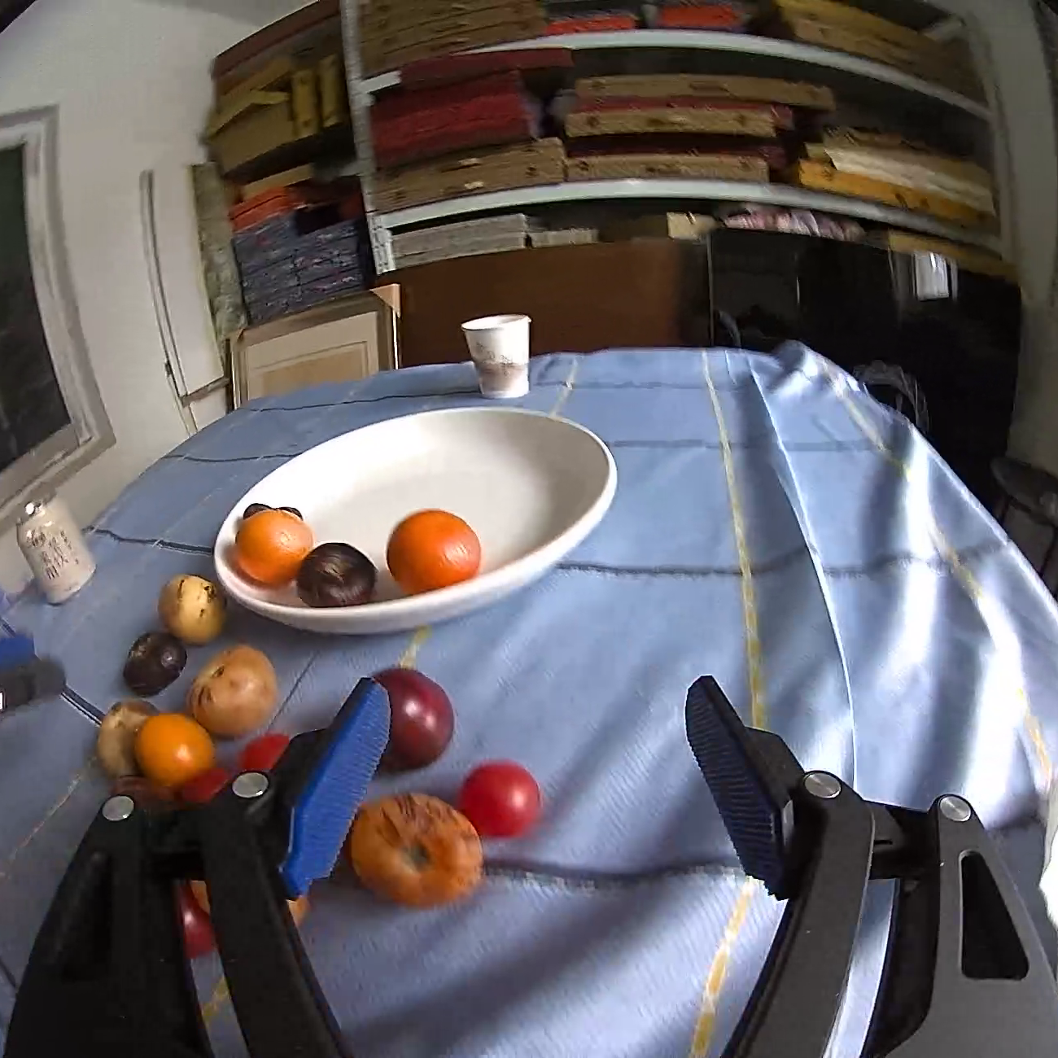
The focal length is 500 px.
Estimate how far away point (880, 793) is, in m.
0.137
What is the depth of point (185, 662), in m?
0.235
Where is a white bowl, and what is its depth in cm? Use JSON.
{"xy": [536, 455], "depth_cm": 36.3}
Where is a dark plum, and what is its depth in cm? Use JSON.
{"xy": [417, 716], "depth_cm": 16.6}
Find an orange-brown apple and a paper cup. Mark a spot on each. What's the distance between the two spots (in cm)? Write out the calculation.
Orange-brown apple: pixel (417, 848), depth ≈ 12.6 cm
Paper cup: pixel (498, 353), depth ≈ 49.9 cm
Difference across the image ≈ 29.9 cm
Depth difference = 49.9 − 12.6 = 37.3 cm
Total distance = √(difference across the image² + depth difference²) = √(29.9² + 37.3²) = 47.8 cm
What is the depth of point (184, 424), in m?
1.292
